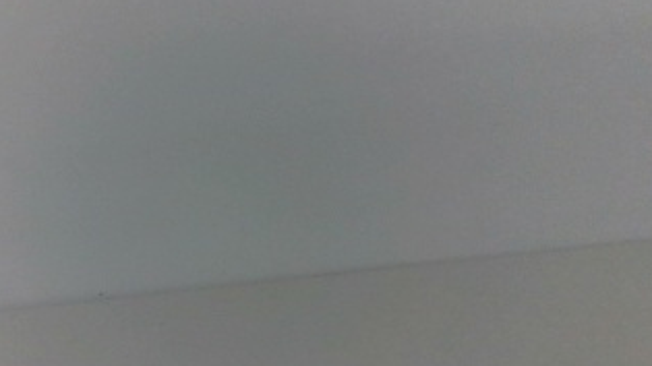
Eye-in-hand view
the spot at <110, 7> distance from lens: 23.7 in
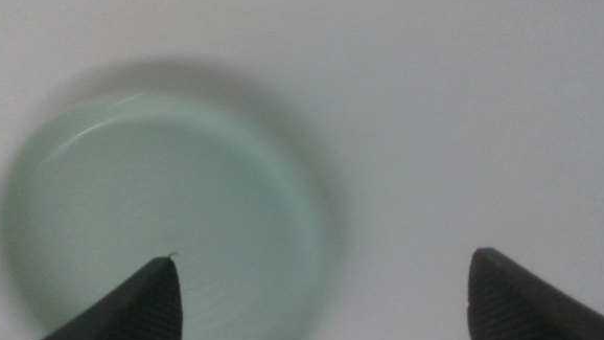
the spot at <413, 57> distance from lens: 10.4 in
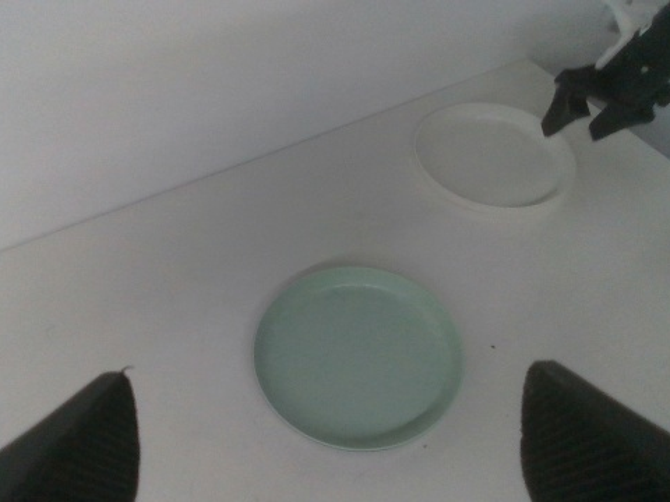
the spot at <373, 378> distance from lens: 22.4 in
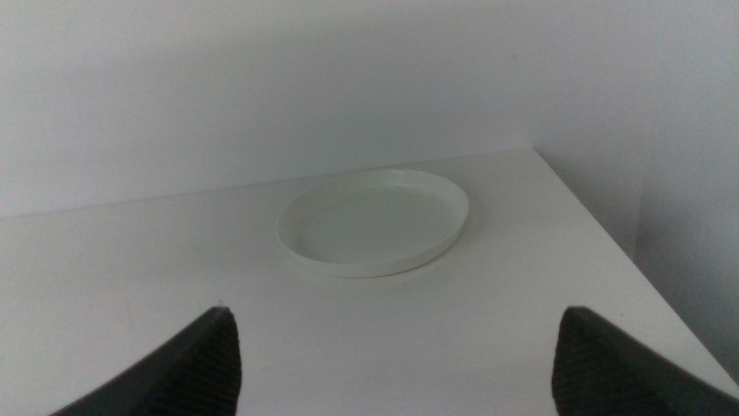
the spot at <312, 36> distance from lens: 22.4 in
